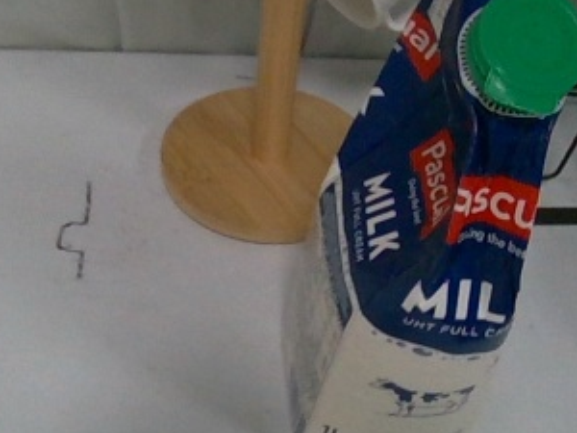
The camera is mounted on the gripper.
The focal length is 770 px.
The green cap and the wooden mug tree: which of them is farther from the lens? Tell me briefly.
=> It would be the wooden mug tree.
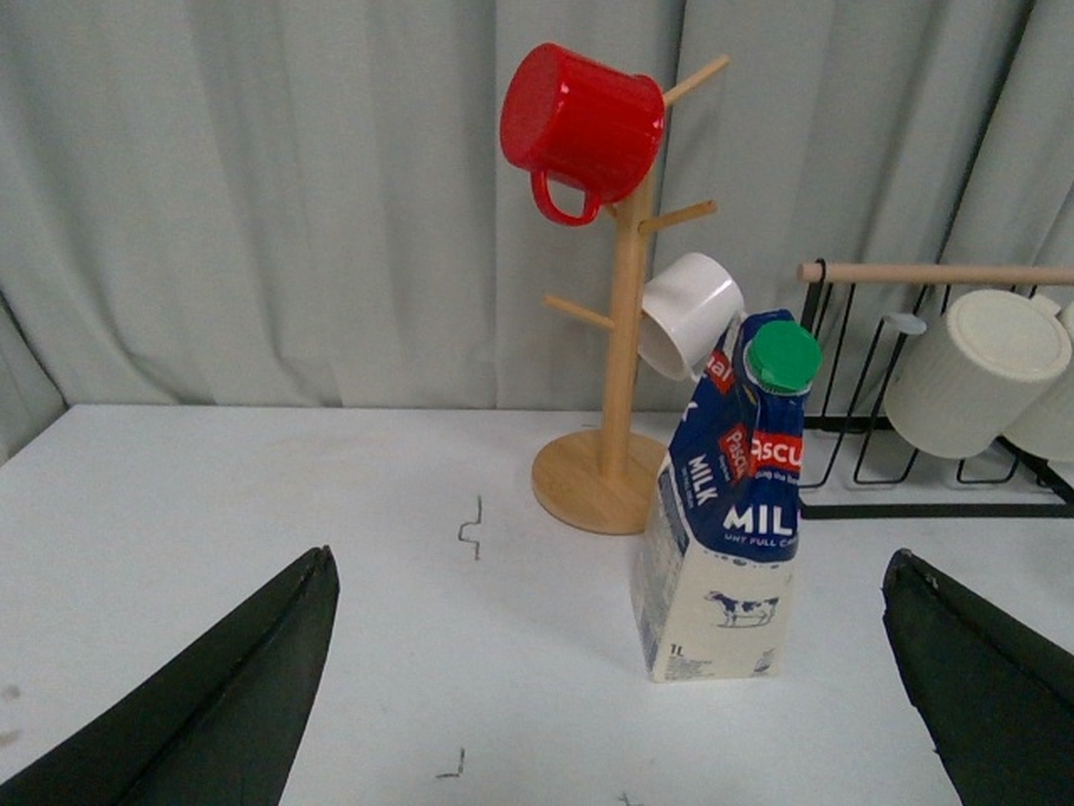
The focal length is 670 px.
The red mug at [579, 121] and the wooden mug tree: which of them is farther from the lens? Tell me briefly.
=> It would be the wooden mug tree.
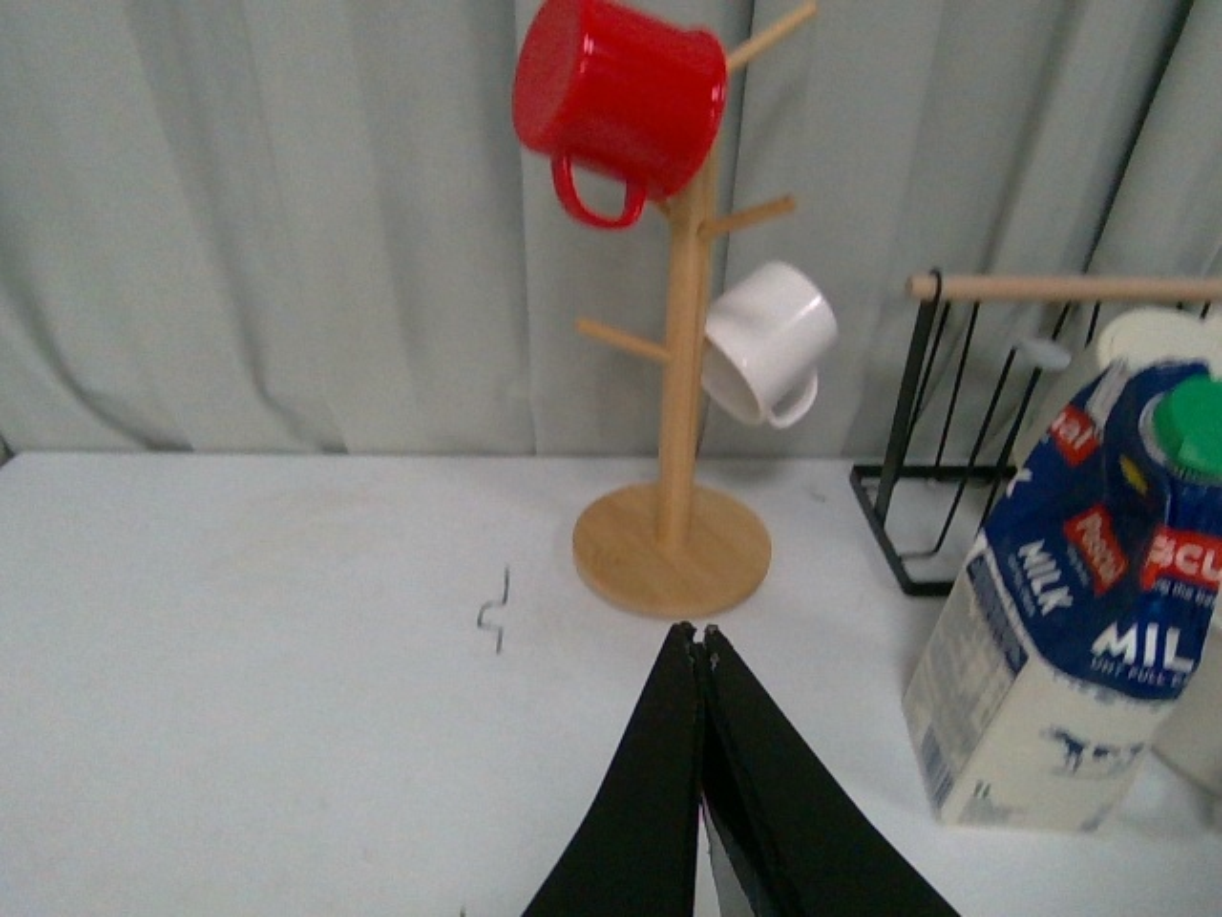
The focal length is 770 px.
The small white mug at [770, 329] and the green cap: which of them is farther from the lens? Tell me briefly.
=> It would be the small white mug.
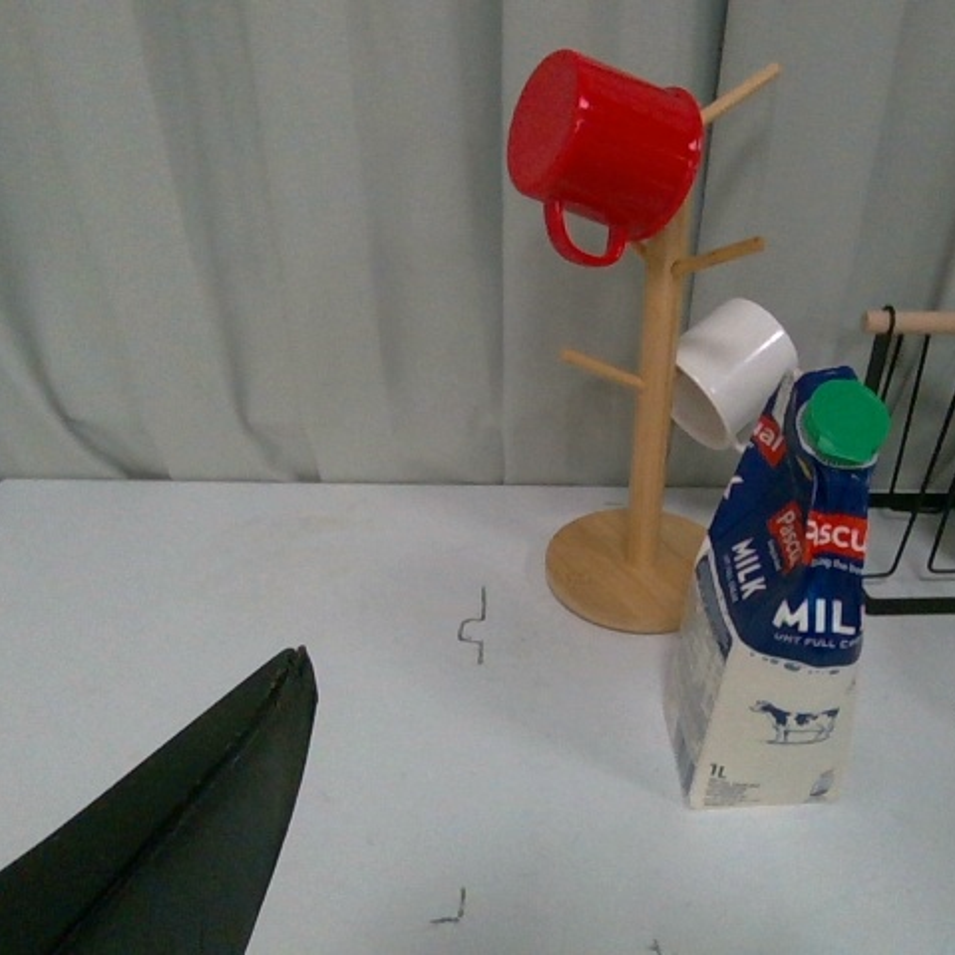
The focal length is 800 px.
The red mug at [603, 140] and the wooden mug tree: which of them is farther from the lens? Tell me briefly.
=> It would be the wooden mug tree.
